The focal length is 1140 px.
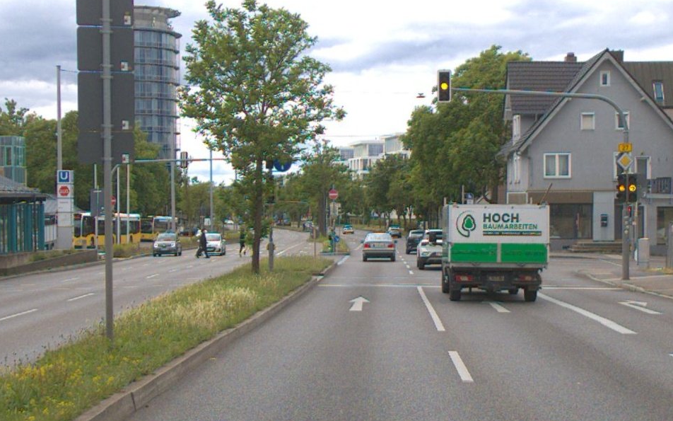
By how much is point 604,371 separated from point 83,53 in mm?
6689

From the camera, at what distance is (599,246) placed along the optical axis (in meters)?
69.9

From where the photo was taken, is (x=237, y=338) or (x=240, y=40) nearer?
(x=237, y=338)

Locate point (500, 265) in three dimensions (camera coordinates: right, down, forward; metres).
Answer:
(3.54, 1.13, 24.51)

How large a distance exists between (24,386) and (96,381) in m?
0.68

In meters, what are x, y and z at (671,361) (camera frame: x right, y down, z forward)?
(4.14, 1.77, 14.03)

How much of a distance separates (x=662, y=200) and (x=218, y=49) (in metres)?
43.5

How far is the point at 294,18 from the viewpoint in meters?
30.3

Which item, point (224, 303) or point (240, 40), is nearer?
point (224, 303)

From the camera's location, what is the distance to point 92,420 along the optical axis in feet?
26.8

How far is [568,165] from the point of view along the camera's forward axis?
71.6 metres

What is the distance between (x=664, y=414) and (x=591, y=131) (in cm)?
6342

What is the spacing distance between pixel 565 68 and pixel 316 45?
48.0 meters

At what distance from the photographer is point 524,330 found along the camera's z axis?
17872 mm

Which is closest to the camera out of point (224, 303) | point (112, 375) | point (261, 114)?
point (112, 375)

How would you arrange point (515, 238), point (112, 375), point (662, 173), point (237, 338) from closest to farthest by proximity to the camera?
1. point (112, 375)
2. point (237, 338)
3. point (515, 238)
4. point (662, 173)

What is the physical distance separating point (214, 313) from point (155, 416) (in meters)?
6.93

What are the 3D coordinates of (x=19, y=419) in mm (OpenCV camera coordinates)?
(-2180, 1367, 7833)

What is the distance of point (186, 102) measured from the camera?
3109 centimetres

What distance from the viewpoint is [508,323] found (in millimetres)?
19428

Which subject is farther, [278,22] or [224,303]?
[278,22]

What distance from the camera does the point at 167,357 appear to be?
464 inches

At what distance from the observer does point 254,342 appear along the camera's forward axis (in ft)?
51.8
